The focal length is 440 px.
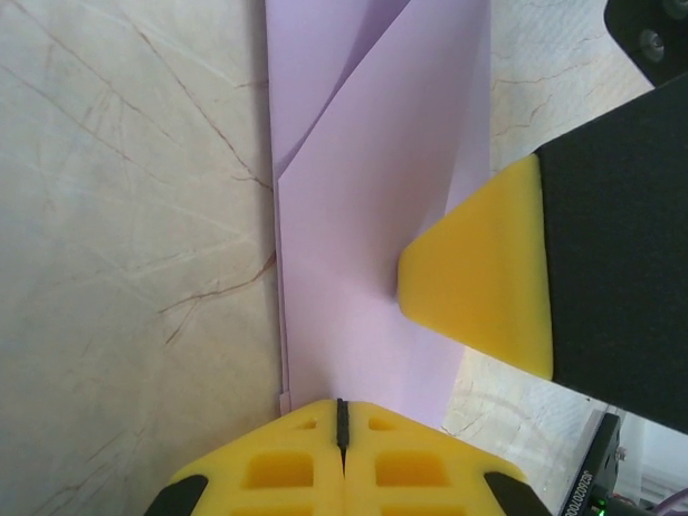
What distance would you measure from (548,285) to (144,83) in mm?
67

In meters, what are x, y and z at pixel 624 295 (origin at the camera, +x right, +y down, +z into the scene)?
(0.040, 0.005, 0.062)

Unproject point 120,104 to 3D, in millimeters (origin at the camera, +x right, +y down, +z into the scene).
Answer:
(-31, -21, 60)

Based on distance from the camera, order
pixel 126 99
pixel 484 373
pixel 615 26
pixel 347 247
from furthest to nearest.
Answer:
pixel 484 373 → pixel 615 26 → pixel 347 247 → pixel 126 99

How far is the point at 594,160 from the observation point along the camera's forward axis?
0.066 meters

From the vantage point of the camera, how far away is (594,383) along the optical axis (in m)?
0.063

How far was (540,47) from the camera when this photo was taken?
0.565ft

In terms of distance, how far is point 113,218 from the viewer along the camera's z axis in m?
0.061

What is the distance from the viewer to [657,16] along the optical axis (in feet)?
0.394

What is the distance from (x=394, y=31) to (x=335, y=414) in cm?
8.7

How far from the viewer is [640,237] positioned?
0.061 metres

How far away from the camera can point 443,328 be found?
0.273ft

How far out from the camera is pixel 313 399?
9.4cm

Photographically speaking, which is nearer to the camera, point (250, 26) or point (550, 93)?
point (250, 26)

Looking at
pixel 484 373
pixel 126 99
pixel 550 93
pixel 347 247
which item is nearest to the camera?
pixel 126 99

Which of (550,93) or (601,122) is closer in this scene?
(601,122)

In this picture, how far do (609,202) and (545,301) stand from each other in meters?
0.017

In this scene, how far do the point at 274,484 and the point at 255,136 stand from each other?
0.059 m

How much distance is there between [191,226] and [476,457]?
5.7 cm

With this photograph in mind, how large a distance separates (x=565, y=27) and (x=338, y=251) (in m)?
0.170

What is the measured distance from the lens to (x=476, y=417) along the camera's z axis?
163 mm

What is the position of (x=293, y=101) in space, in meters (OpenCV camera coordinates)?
(-0.010, -0.029, 0.082)

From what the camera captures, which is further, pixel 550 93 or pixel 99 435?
pixel 550 93
